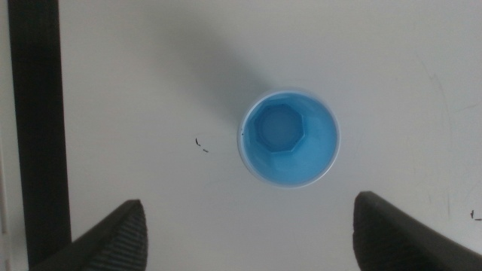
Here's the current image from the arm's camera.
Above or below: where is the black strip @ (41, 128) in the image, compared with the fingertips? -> above
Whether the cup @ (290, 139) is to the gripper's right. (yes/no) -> yes
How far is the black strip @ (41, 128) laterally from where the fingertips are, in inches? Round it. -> 7 in to the left
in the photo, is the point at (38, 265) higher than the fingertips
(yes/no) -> no
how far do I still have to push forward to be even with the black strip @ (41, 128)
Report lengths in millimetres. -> about 200 mm
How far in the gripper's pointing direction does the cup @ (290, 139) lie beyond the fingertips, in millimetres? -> about 191 mm
